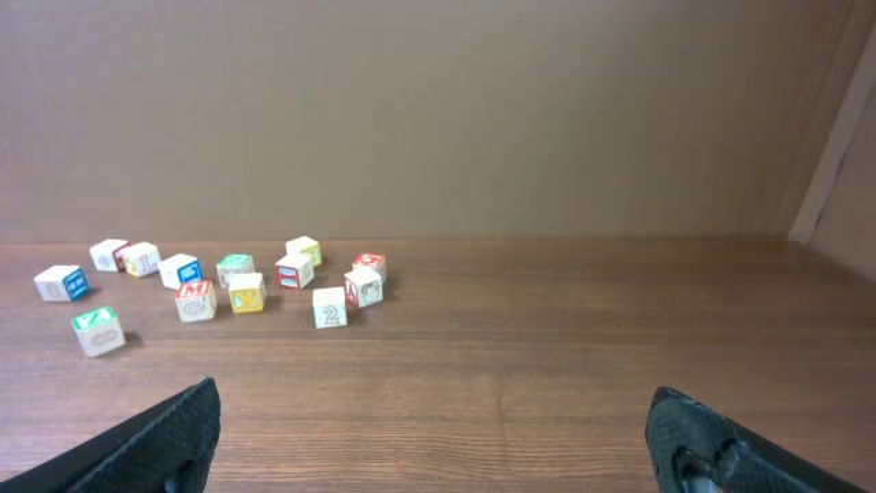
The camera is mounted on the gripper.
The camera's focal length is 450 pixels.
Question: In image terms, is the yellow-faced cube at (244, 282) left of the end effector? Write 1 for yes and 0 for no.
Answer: 1

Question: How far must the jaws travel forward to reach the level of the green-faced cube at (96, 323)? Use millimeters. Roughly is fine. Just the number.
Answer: 255

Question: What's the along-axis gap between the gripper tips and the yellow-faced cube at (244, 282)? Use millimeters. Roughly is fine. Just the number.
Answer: 330

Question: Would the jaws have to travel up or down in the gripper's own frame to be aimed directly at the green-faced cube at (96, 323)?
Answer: down

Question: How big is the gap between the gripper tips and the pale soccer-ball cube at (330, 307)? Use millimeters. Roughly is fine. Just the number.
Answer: 352

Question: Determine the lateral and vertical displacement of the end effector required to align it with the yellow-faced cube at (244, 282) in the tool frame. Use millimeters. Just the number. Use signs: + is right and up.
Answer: -200, -156

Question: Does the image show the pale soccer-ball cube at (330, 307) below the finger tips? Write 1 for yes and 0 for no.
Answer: 0

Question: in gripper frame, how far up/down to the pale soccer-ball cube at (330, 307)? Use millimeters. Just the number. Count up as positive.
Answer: -163

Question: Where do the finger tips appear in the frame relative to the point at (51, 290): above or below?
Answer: below

